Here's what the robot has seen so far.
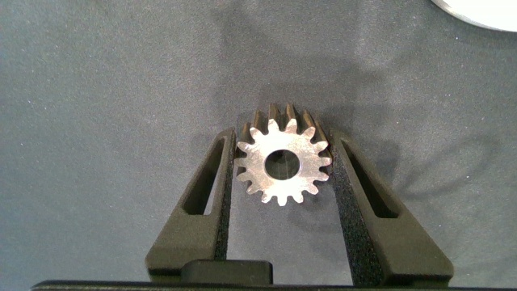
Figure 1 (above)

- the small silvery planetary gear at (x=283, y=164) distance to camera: 0.128 meters
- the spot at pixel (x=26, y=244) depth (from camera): 0.173 meters
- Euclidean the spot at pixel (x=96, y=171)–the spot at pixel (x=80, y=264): 0.080 meters
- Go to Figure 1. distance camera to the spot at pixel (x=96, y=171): 0.146 meters
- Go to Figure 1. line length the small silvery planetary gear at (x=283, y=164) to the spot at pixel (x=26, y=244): 0.180 meters
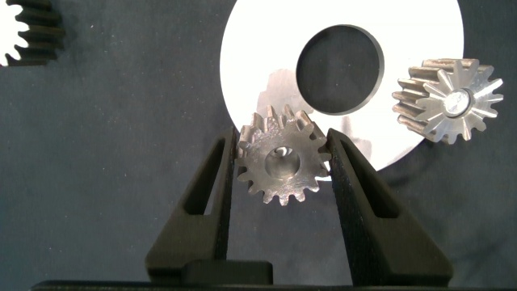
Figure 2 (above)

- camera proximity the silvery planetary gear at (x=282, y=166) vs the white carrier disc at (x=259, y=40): The silvery planetary gear
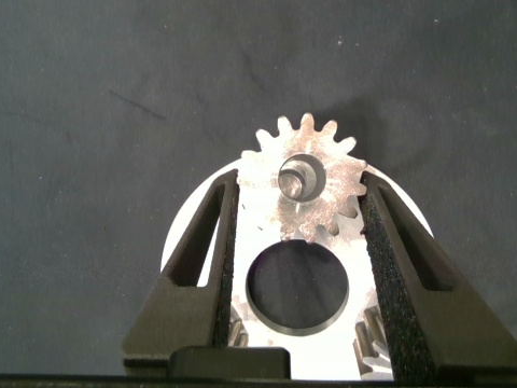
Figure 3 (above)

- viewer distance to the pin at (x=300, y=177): 0.110 meters
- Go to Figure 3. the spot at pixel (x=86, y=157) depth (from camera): 0.180 meters
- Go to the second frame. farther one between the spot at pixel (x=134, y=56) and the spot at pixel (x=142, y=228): The spot at pixel (x=142, y=228)
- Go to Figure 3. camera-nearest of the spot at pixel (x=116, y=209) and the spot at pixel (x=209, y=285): The spot at pixel (x=209, y=285)
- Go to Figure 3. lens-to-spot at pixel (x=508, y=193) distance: 0.162 meters
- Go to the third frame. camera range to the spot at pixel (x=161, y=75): 0.171 meters
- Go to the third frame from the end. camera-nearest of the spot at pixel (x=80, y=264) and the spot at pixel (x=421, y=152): The spot at pixel (x=421, y=152)
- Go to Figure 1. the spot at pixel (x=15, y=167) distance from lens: 0.148 meters
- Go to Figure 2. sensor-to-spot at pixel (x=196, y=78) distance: 0.159 meters
